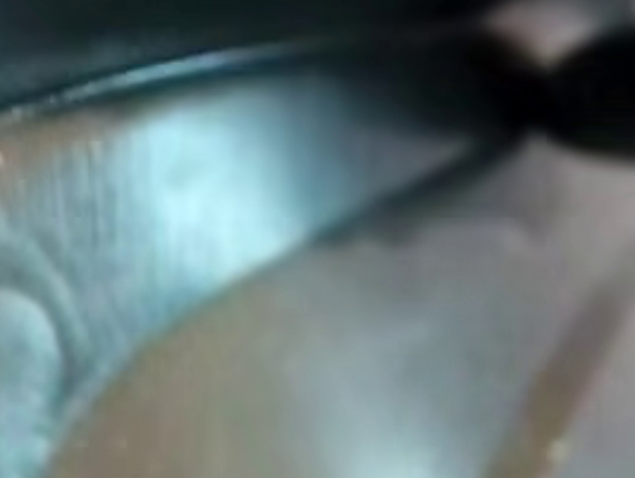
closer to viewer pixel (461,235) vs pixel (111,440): pixel (111,440)
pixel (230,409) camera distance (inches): 3.4
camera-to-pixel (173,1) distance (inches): 2.9
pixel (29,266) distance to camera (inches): 2.9
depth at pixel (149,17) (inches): 2.9
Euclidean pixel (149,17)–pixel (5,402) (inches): 1.7
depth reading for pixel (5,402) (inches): 2.9
